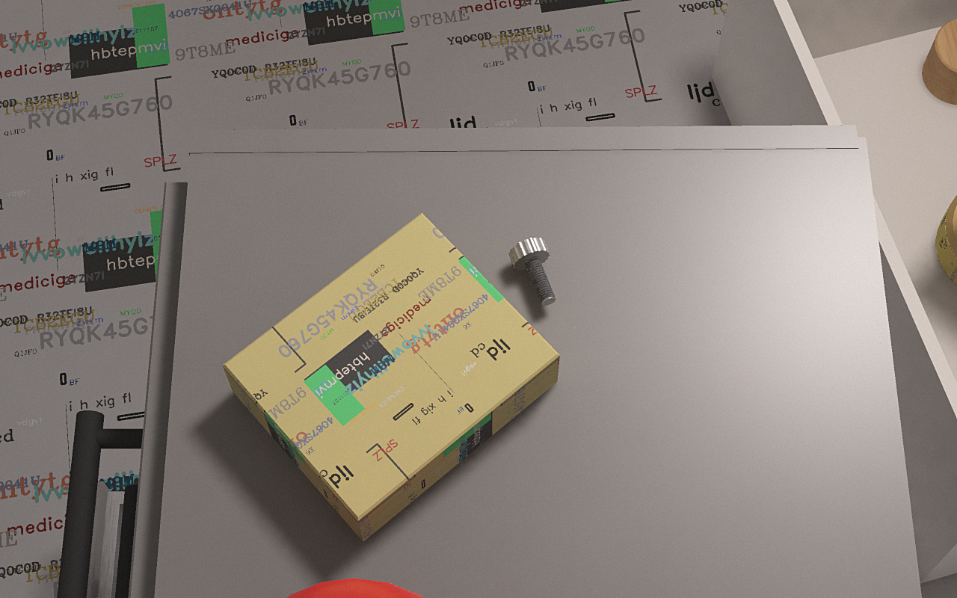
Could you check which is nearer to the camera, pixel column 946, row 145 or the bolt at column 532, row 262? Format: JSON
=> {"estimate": "bolt at column 532, row 262"}
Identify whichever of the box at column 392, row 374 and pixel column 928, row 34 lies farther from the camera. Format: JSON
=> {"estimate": "pixel column 928, row 34"}
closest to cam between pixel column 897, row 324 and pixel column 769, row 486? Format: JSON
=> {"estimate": "pixel column 769, row 486"}
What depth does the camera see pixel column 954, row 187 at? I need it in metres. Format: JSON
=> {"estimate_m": 1.159}
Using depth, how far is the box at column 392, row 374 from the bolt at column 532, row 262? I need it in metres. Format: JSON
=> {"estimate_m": 0.074}
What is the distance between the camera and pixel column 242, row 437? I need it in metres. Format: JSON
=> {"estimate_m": 0.582}
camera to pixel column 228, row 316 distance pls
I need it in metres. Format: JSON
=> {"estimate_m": 0.602}
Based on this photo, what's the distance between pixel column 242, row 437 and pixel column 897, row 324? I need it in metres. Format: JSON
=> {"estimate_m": 0.506}
